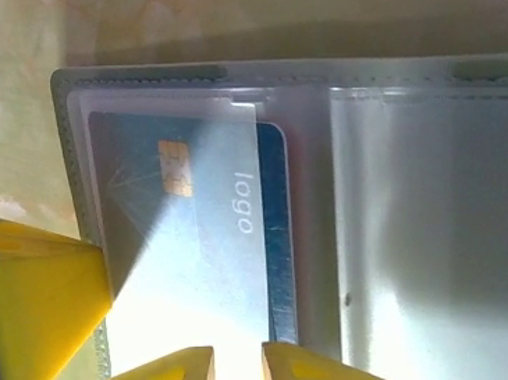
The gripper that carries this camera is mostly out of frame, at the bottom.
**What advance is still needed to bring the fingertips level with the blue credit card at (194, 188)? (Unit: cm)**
3.8cm.

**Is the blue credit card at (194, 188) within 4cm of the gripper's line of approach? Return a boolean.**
True

